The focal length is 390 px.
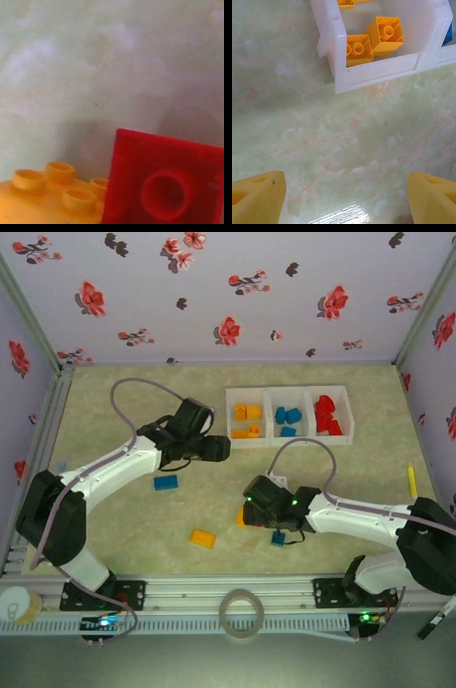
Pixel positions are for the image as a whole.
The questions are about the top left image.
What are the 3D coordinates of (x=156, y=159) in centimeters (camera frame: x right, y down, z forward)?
(1.2, 1.3, 10.6)

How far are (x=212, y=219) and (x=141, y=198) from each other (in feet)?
0.065

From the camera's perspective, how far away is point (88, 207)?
0.108 metres

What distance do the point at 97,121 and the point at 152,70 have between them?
0.082ft

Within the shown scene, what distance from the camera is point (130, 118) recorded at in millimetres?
130

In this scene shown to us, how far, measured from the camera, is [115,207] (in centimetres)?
10.7

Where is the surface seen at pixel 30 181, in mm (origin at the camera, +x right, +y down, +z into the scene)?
(-22, 19, 113)

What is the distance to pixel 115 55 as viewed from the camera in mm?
132

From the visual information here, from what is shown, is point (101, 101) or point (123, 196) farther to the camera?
point (101, 101)

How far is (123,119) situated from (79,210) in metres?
0.036

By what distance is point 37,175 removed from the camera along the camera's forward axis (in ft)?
0.388

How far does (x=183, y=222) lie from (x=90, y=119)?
5.0 centimetres

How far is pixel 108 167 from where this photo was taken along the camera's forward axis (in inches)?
5.27

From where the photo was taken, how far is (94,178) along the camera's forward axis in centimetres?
13.6

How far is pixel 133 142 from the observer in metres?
0.107

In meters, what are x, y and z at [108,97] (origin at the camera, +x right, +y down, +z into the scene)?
(-0.001, -0.005, 0.133)

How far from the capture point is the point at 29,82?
14.5 cm

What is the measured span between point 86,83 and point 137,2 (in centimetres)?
3.2

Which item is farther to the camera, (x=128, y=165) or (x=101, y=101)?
(x=101, y=101)
